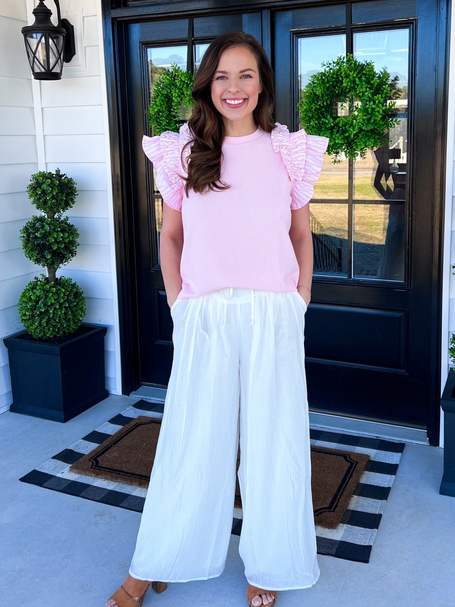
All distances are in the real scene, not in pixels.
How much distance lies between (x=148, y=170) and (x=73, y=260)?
69cm

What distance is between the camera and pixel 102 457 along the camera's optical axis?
3.05 metres

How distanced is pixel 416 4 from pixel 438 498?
6.87 ft

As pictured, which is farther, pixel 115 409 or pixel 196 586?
pixel 115 409

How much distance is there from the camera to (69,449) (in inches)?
124

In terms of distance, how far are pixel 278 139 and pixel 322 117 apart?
121cm

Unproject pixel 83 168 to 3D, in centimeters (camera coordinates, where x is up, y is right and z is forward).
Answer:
(74, -79, 361)

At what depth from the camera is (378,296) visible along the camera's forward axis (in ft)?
10.5

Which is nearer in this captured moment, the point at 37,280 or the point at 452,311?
the point at 452,311

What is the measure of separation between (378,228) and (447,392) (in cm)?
87

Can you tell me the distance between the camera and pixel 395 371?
3.24 m

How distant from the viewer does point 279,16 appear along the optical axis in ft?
10.2

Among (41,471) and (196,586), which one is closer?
(196,586)

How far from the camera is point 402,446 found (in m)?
3.10

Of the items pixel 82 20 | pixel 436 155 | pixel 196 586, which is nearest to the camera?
pixel 196 586

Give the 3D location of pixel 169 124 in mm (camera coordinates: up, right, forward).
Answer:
(904, -291, 3331)

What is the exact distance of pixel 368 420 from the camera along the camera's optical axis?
3.36m

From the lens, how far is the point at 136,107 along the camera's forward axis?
11.5 feet

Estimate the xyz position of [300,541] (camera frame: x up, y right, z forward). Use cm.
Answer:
(-71, 22, 200)

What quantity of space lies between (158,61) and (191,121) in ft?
5.67

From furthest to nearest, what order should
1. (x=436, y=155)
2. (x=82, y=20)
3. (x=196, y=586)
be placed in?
(x=82, y=20) > (x=436, y=155) > (x=196, y=586)

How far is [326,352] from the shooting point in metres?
3.39

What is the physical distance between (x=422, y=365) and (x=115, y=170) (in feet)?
6.12
